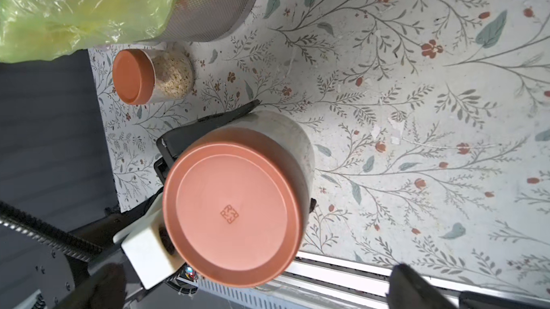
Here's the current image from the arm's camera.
Prompt: If a tracker's offset is estimated x minus true x (rightward positive), and it put the estimate on the jar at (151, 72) when the truth was the terracotta lid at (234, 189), is the offset negative or positive?
Response: negative

Prompt: Pulling the jar toward the side edge of the photo it's farthest from: right or left?
Response: right

Prompt: For the terracotta lid and the jar to be equally far from the camera by moving only the terracotta lid, should the terracotta lid go toward the camera or away from the camera?
Response: away from the camera

Prompt: Scanning this photo from bottom to top, which do you reach first, the jar or the terracotta lid?
Response: the terracotta lid

Prompt: To make the terracotta lid as far from the camera as the jar, which way would the terracotta lid need to move, toward the camera or away from the camera?
Response: away from the camera

Prompt: Reading the photo as a north-up map, which of the jar or the terracotta lid would you reach first when walking in from its southern edge?
Response: the terracotta lid

